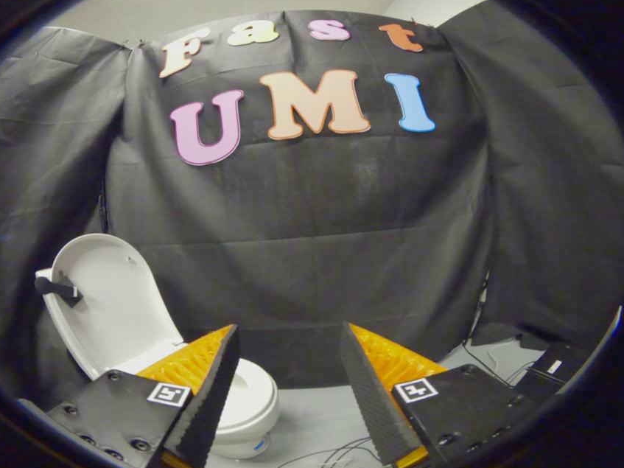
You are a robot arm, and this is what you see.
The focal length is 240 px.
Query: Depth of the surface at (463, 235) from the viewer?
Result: 75.4 cm
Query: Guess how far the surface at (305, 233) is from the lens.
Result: 75.7 cm
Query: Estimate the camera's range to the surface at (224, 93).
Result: 68.2 cm
